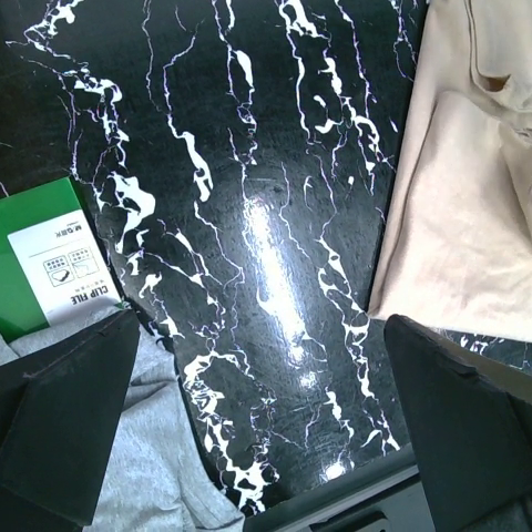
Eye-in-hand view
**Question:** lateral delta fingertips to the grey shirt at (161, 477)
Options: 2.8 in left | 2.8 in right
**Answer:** 2.8 in left

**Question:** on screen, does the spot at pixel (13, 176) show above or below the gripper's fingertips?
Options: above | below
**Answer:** above

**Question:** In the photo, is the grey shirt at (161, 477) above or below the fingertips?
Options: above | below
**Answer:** below

